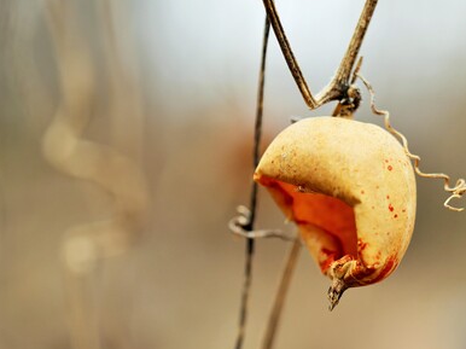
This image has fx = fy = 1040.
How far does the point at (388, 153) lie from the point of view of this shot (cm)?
25.8 cm
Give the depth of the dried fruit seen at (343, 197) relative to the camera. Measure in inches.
10.0 in
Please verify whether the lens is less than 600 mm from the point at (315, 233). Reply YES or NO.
YES
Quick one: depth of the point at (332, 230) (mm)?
286 mm
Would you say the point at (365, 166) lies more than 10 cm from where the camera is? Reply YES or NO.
YES
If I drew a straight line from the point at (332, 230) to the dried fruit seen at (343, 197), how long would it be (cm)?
3.3 cm
